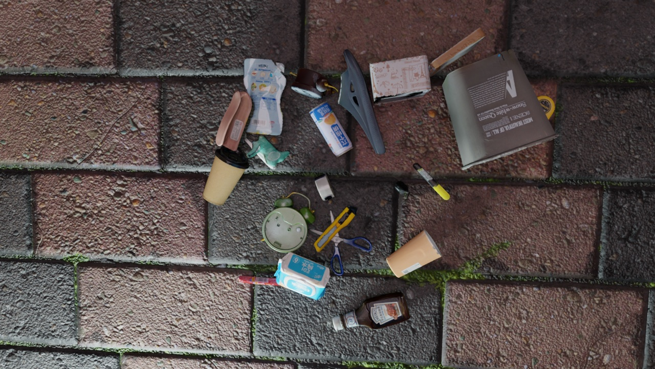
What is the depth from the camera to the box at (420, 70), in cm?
108.9
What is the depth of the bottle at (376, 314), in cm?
121.4
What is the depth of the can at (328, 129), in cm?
117.9
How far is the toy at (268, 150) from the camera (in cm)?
120.4
